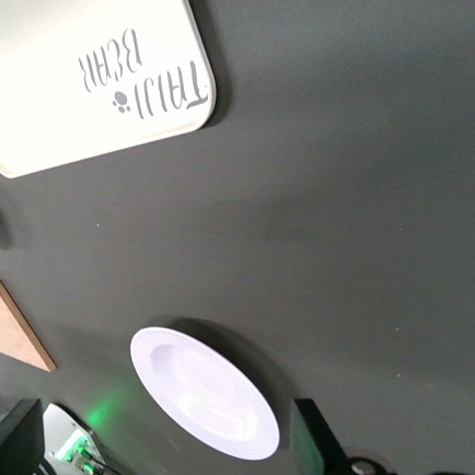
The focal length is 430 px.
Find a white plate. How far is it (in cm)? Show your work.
Location: (192, 382)
Opposite edges: (133, 337), (275, 450)
Size in pixels = sqrt((275 - 133)^2 + (450 - 337)^2) = 181 px
Actual size: about 21.8 cm
Distance = focal length * actual size / size in pixels = 430 * 21.8 / 181 = 51.8 cm
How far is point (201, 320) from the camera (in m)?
0.493
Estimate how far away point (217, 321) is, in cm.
47.6
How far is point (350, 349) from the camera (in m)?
0.380
